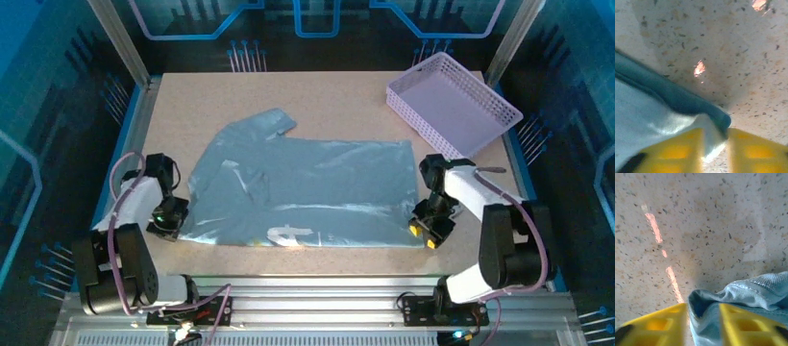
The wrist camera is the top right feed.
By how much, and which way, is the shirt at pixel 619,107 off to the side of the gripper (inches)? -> left by 2.1 inches
